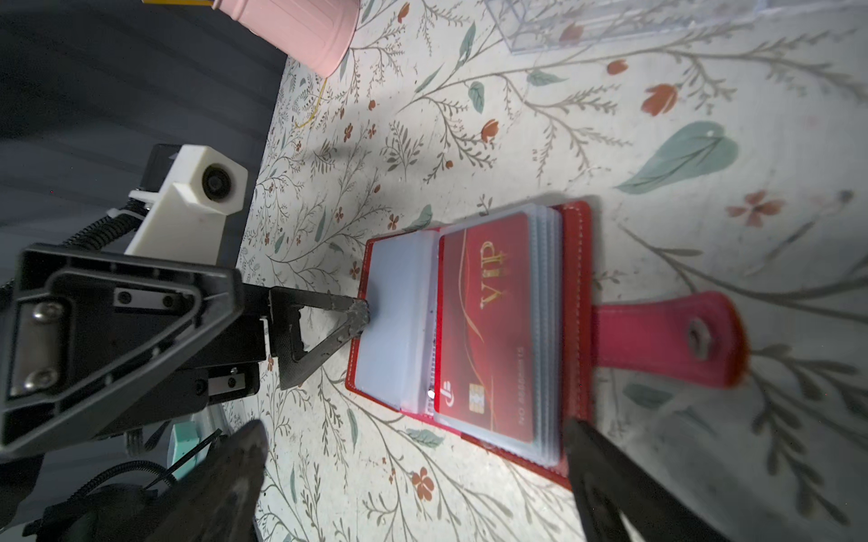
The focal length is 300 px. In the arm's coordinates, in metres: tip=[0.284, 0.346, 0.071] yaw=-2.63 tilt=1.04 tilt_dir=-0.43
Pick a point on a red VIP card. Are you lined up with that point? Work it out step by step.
Red VIP card: pixel (486, 360)
Spot straight below the gripper: (495, 424)
Offset right in the picture ≈ -0.003 m
Offset up in the picture ≈ 0.023 m
Picture right, in the arm's axes = (cos(yaw), sin(yaw)) = (cos(-2.63), sin(-2.63)) = (-0.872, -0.490)
Picture up, in the arm's axes = (-sin(yaw), cos(yaw)) = (0.490, -0.872)
Move = offset right × picture right + offset up × picture up = -0.003 × (-0.872, -0.490) + 0.023 × (0.490, -0.872) = (0.014, -0.019) m
Target = tip + move = (0.284, 0.346) + (0.014, -0.019) = (0.298, 0.327) m
Distance to move = √(0.014² + (-0.019)²) = 0.024 m
Lined up (within 0.02 m)? 0.024 ≥ 0.02, so no
